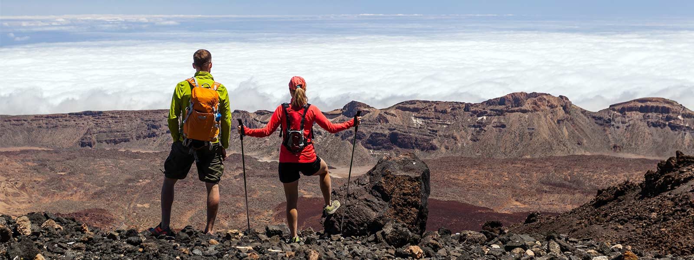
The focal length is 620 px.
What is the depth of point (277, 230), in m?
10.18
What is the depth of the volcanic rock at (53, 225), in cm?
968.0
